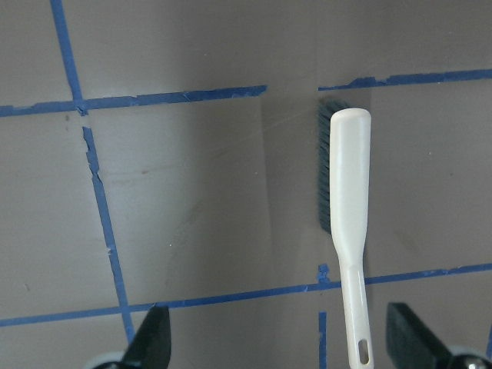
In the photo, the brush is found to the right of the gripper.
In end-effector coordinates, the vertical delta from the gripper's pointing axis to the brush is 9.4 centimetres up.
